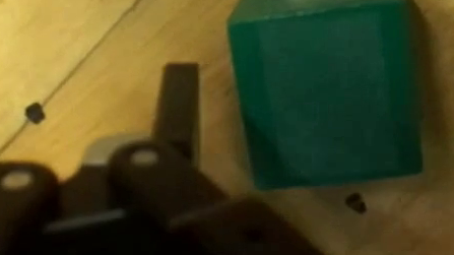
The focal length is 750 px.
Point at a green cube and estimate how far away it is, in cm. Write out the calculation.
Location: (331, 88)
Endpoints: (236, 95), (419, 72)
Size in the image = sqrt((419 - 236)**2 + (95 - 72)**2) = 184 px
True size ~ 3.6 cm
Distance = focal length * true size / size in the image = 750 * 3.6 / 184 = 14.7 cm
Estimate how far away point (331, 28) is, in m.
0.143
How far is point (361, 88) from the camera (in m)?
0.145
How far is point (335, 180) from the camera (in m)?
0.152
